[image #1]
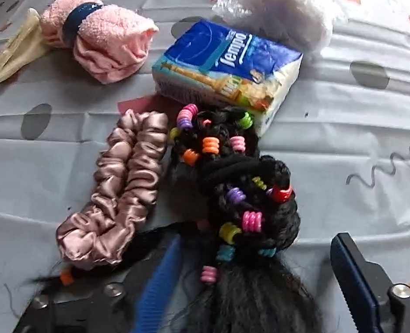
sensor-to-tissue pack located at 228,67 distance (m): 0.135
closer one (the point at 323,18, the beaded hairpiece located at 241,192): beaded hairpiece located at 241,192
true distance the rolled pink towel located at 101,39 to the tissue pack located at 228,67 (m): 0.085
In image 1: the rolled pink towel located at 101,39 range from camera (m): 0.149
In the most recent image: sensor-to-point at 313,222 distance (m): 0.121
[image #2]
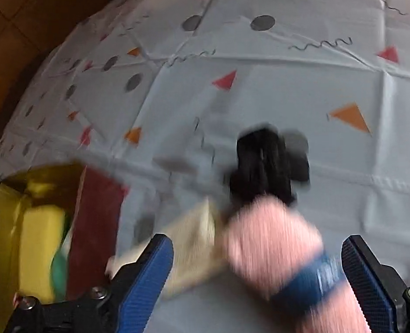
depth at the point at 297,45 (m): 0.248
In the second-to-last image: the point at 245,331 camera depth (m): 0.100
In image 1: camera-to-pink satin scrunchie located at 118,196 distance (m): 0.126
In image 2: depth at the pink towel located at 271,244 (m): 0.143
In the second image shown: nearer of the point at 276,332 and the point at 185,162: point at 276,332
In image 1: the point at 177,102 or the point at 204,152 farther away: point at 177,102
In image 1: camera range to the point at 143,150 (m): 0.132
